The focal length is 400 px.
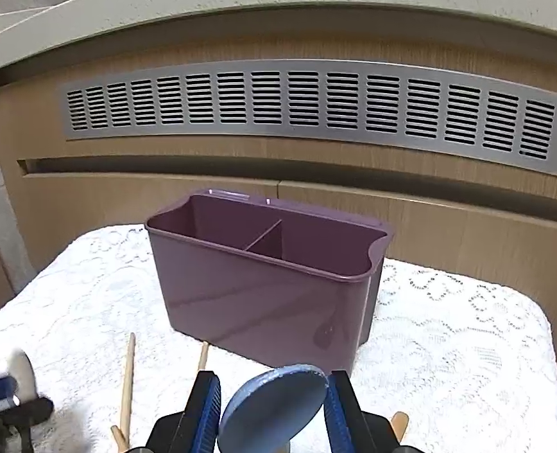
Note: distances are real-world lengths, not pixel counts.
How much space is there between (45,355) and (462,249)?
434 mm

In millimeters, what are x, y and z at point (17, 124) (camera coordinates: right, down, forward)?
(-399, -171, 503)

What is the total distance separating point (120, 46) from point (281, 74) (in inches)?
7.67

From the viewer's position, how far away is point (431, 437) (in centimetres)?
23.8

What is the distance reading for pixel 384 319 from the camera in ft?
1.164

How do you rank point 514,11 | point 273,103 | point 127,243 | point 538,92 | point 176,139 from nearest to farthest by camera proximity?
point 514,11, point 538,92, point 273,103, point 176,139, point 127,243

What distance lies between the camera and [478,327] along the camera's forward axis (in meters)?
0.333

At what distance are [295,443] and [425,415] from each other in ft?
0.327

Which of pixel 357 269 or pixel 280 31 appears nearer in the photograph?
pixel 357 269

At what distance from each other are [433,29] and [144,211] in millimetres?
400

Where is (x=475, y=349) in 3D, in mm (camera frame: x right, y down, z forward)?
(178, 105, 311)

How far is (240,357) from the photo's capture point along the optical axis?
319 mm

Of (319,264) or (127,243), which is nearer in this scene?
(319,264)

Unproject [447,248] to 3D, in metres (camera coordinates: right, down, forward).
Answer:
(0.176, 0.020, 0.386)

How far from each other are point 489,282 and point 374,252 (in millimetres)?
203

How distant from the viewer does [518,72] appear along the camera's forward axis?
0.942 feet

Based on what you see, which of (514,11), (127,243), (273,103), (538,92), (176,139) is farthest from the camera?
(127,243)

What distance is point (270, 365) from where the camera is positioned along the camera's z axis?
0.306 metres

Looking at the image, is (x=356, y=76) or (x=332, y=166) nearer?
(x=356, y=76)

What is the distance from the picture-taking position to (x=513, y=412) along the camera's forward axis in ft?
0.808

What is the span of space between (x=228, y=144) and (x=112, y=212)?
0.706 ft

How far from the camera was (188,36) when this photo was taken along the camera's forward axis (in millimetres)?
371

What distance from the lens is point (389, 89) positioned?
1.107 feet
